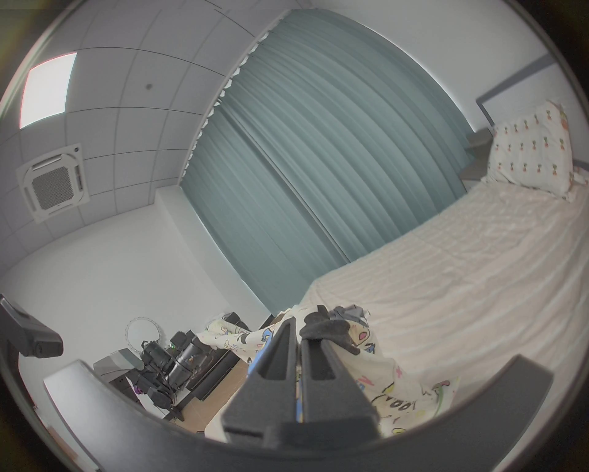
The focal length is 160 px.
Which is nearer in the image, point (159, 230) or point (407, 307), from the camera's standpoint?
point (407, 307)

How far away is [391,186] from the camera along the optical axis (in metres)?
1.186

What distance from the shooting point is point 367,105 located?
102.3 cm

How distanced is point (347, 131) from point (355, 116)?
147 mm

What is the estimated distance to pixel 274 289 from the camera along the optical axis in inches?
87.70

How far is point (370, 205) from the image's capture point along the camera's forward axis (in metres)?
1.320

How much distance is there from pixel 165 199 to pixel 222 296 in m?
1.862

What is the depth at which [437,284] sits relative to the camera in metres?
0.468

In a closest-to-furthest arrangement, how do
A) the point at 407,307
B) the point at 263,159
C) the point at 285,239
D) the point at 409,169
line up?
1. the point at 407,307
2. the point at 409,169
3. the point at 263,159
4. the point at 285,239

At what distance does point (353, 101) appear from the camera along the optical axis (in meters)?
1.054

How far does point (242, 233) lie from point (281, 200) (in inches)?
31.61

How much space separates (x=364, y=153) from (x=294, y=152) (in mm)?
647

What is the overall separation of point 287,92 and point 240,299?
2704 millimetres

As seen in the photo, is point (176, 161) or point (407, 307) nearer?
point (407, 307)

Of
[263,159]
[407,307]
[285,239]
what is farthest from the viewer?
[285,239]

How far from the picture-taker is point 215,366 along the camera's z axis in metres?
1.470

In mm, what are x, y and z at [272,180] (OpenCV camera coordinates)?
(-227, -595, 1633)

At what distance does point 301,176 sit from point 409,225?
1.107 metres

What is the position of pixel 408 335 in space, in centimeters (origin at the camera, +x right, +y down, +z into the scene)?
(37.9, 32.5, 40.0)

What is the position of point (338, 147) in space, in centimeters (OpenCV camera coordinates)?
(38.9, -77.7, 126.3)

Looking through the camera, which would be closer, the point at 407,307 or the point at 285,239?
the point at 407,307

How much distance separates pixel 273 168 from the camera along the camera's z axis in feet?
5.188

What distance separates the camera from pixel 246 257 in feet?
7.391
